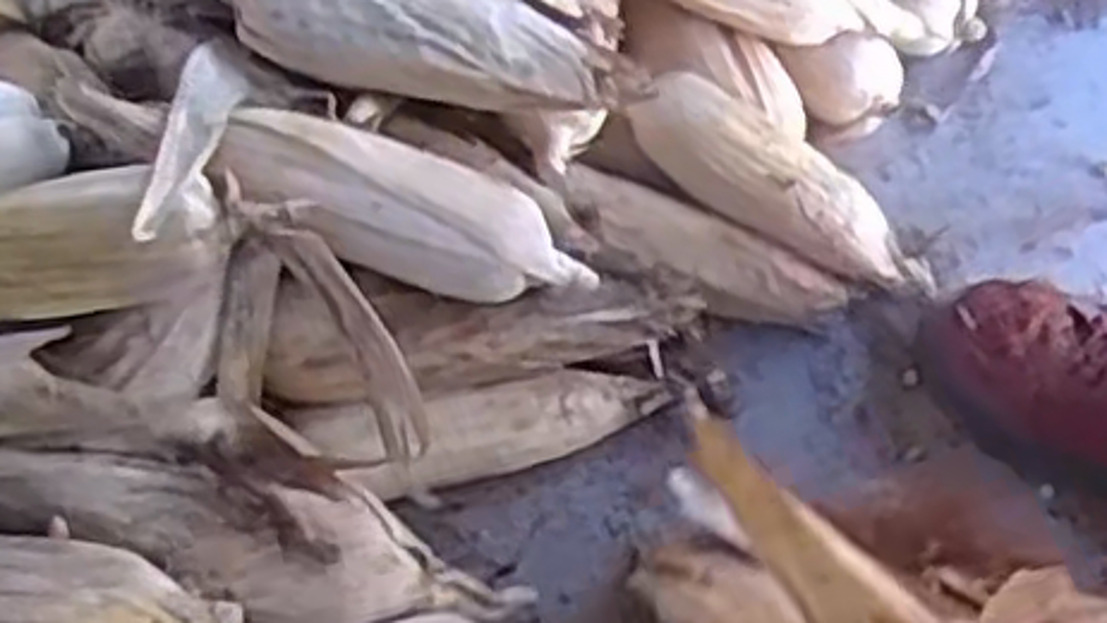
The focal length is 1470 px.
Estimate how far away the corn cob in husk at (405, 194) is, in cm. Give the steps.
Edges: (220, 140), (598, 285)
Real size ≈ 19.2 cm
Size in the image = √((598 − 220)² + (285 − 140)²) = 405 px
Distance = focal length × real size / size in the image = 1470 × 19.2 / 405 = 69.7 cm
